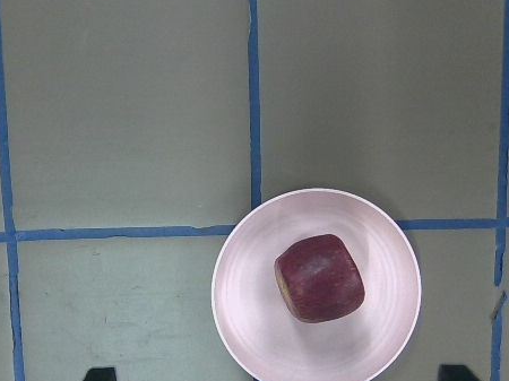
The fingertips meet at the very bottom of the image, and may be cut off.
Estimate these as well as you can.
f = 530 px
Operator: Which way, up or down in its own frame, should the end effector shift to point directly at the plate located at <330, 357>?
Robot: down
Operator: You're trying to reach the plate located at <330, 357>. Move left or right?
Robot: right
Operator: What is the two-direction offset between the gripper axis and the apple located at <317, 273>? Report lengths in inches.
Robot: right 1.9in / down 1.5in
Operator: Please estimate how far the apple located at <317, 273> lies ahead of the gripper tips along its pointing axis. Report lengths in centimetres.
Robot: 28.0cm
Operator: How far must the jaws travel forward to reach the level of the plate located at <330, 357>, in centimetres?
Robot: 34.3cm
